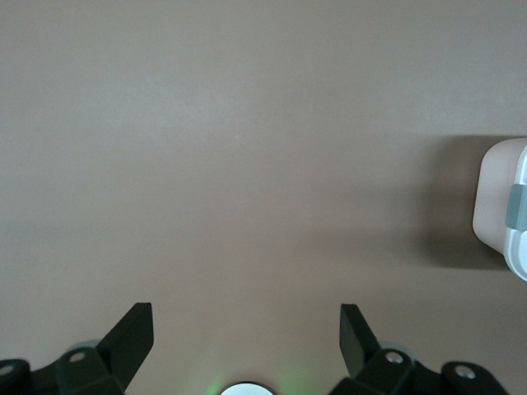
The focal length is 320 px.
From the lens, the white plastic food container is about 19.4 inches away.
